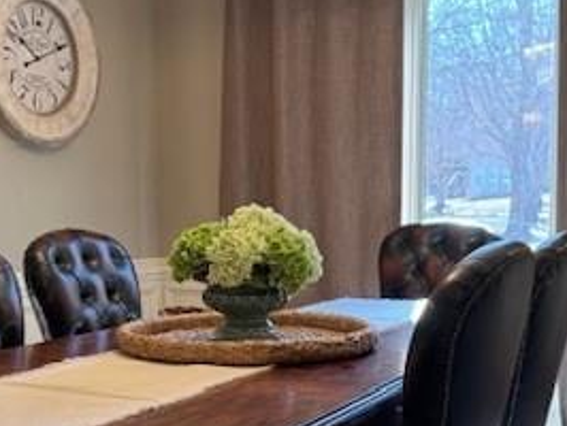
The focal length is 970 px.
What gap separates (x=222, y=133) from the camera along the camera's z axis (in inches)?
181

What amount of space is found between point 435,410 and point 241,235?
0.76 metres

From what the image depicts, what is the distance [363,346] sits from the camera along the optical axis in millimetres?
2324

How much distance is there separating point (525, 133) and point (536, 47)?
349 millimetres

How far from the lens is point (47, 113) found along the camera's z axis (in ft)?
13.6

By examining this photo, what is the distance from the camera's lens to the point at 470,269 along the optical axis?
5.39 feet

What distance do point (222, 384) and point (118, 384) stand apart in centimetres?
22

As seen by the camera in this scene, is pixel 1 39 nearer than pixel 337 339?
No

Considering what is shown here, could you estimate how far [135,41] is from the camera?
15.7ft

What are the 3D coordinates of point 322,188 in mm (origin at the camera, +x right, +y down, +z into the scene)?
(172, -104, 4350)

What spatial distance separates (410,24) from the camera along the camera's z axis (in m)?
4.37

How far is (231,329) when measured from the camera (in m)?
2.38

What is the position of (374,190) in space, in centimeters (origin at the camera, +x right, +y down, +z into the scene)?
(39, -9, 426)

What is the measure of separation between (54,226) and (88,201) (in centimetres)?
25

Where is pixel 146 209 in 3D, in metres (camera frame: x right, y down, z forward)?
(-0.69, -0.01, 4.84)

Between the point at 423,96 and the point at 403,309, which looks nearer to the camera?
the point at 403,309

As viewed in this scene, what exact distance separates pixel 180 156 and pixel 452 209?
141cm

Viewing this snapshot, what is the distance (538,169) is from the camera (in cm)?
413

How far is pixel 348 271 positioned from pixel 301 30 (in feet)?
3.55

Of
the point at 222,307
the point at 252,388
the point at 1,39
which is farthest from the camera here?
the point at 1,39

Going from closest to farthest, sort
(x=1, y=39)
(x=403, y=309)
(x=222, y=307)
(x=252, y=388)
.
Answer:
(x=252, y=388) → (x=222, y=307) → (x=403, y=309) → (x=1, y=39)

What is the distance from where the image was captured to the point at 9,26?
394cm
